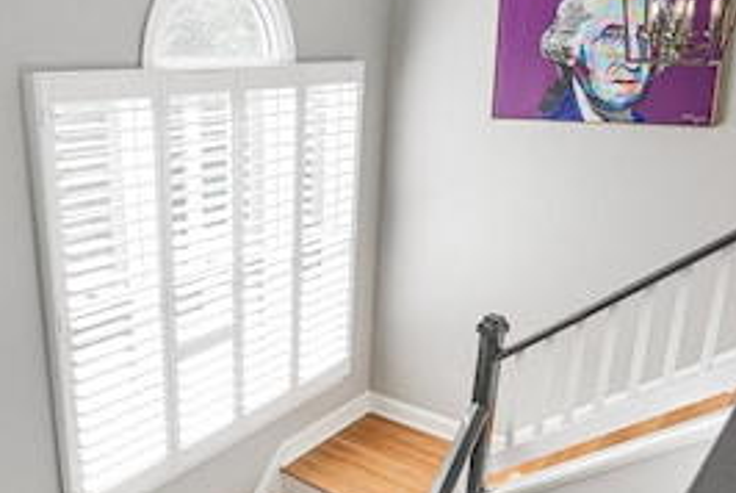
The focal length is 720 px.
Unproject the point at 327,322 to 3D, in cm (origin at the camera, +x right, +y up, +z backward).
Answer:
(-23, -39, -368)

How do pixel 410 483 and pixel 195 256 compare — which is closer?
pixel 195 256

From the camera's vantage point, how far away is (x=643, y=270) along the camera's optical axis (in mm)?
3536

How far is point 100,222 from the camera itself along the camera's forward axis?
90.7 inches

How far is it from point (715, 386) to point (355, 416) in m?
1.85

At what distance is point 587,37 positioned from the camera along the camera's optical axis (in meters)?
3.41

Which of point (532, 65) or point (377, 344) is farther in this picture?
point (377, 344)

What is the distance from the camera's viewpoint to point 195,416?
286 cm

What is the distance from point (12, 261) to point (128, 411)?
757 millimetres

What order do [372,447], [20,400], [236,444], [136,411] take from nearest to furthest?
[20,400] < [136,411] < [236,444] < [372,447]

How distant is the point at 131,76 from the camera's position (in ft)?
7.62

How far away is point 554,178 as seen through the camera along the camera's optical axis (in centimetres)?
363

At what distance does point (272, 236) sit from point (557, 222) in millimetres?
1364

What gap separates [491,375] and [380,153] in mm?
1416

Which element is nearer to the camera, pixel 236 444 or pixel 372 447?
pixel 236 444

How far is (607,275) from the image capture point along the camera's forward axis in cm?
360

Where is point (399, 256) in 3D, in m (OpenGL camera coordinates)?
(0.13, -0.06, -4.09)

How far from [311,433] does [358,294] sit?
0.78 m

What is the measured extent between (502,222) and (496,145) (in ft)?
1.24

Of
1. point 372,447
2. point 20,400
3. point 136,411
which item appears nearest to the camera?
point 20,400

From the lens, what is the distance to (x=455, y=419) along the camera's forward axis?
161 inches

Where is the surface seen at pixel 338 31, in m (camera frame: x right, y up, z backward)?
(-0.17, 0.99, -3.46)

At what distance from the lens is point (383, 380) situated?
426cm
